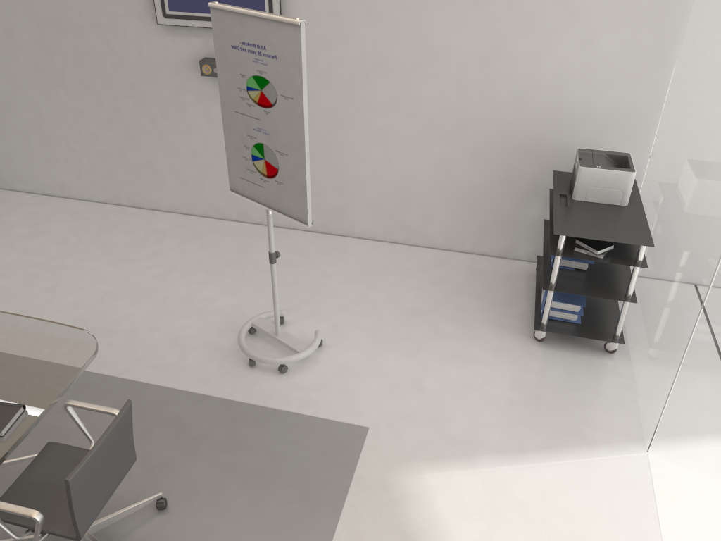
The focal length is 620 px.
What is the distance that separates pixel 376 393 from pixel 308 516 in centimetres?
93

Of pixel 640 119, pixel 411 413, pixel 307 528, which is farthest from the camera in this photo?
pixel 640 119

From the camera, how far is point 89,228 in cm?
547

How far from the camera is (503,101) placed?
4.48m

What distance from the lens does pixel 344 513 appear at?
307cm

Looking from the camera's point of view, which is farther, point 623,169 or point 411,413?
point 623,169

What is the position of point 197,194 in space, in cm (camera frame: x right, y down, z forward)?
(-146, -68, 557)

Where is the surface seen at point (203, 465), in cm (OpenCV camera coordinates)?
(-83, 103, 330)

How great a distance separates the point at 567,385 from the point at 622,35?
90.3 inches

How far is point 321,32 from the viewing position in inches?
179

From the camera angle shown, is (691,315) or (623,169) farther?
(623,169)

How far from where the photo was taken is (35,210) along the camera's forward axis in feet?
18.8

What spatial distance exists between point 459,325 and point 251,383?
4.91 feet

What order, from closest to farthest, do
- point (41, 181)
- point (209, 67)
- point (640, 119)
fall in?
point (640, 119) → point (209, 67) → point (41, 181)

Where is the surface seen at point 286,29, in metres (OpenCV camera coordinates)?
(-0.35, -1.12, 2.91)

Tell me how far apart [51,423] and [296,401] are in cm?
138

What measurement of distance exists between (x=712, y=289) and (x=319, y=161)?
3.15m

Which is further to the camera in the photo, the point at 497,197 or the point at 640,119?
the point at 497,197

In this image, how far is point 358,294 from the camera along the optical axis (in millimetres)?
4664

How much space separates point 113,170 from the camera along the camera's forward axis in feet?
18.6

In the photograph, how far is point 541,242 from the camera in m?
4.98

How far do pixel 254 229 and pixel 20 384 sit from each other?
292 centimetres

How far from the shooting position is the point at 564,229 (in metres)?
3.78
